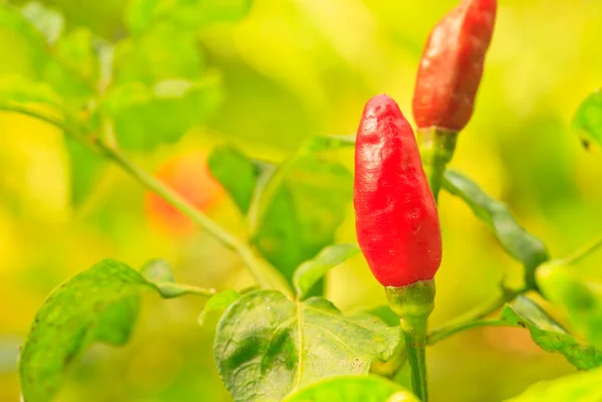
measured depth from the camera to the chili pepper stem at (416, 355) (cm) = 18
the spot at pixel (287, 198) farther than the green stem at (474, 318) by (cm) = 5
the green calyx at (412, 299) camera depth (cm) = 17
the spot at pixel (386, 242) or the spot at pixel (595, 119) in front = spot at pixel (386, 242)
